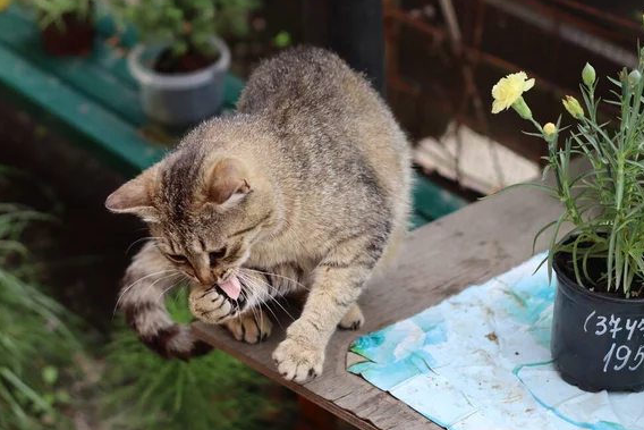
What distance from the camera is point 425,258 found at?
2.43m

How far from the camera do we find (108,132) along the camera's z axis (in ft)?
11.8

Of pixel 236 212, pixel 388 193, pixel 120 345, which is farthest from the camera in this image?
pixel 120 345

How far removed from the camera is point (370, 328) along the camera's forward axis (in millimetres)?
2177

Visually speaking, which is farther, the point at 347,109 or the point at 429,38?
the point at 429,38

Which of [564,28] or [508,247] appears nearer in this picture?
[508,247]

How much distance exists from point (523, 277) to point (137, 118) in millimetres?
1968

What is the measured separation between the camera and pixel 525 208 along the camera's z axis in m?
2.57

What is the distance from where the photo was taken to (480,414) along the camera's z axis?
1.88 meters

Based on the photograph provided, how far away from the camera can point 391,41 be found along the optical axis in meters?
3.48

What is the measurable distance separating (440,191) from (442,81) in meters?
0.54

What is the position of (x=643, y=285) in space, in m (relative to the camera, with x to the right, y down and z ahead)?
(0.63, 0.14, 1.82)

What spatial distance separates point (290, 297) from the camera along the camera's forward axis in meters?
2.32

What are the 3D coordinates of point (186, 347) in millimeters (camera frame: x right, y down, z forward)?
(-322, 315, 2208)

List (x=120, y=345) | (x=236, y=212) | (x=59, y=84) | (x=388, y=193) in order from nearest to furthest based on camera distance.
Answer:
(x=236, y=212), (x=388, y=193), (x=120, y=345), (x=59, y=84)

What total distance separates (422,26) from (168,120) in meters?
1.03

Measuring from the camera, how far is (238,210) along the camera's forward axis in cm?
187

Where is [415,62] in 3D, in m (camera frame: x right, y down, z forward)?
(0.36, -0.58, 3.57)

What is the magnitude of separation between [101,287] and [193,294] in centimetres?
183

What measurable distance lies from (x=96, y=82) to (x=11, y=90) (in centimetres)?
35

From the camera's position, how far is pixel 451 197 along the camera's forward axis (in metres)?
3.15

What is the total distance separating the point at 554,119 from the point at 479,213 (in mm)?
798

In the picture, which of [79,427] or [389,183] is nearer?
[389,183]
